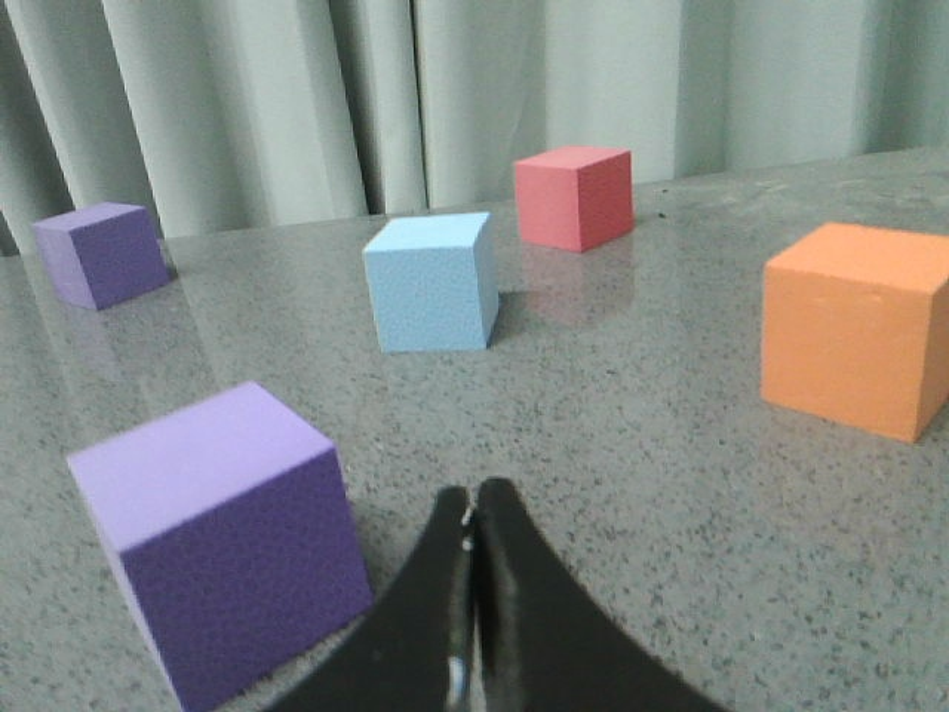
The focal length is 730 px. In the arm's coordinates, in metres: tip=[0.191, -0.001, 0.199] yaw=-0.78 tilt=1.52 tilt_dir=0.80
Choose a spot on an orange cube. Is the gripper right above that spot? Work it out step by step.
Orange cube: pixel (860, 325)
Spot straight below the gripper: below the picture
Error right in the picture ≈ 0.134 m
Error up in the picture ≈ 0.159 m
Picture right, in the arm's axes = (cos(yaw), sin(yaw)) = (cos(-0.78), sin(-0.78)) = (0.711, -0.703)
Picture up, in the arm's axes = (-sin(yaw), cos(yaw)) = (0.703, 0.711)
Move = error right × picture right + error up × picture up = 0.134 × (0.711, -0.703) + 0.159 × (0.703, 0.711) = (0.207, 0.019) m
New position = tip + move = (0.191, -0.001) + (0.207, 0.019) = (0.398, 0.018) m
Distance to move = √(0.207² + 0.019²) = 0.208 m
Lined up (within 0.02 m)? 0.208 ≥ 0.02, so no
